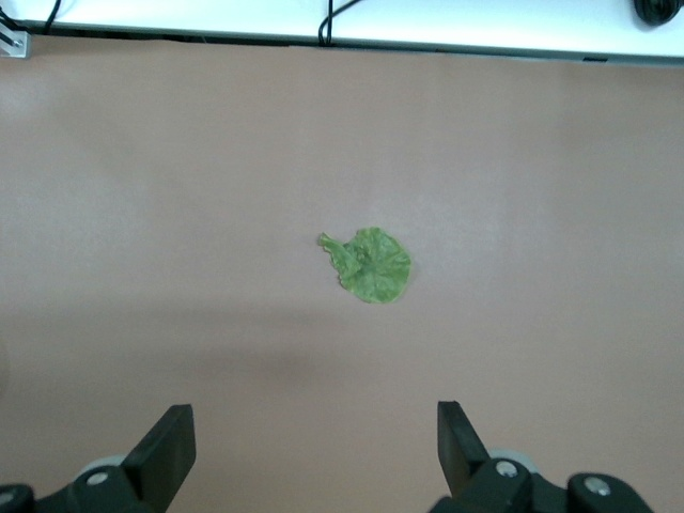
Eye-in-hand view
[request] I'm curious how wide the crinkled green lettuce leaf at <371, 264> is.
[reply] Best guess: 105 mm.
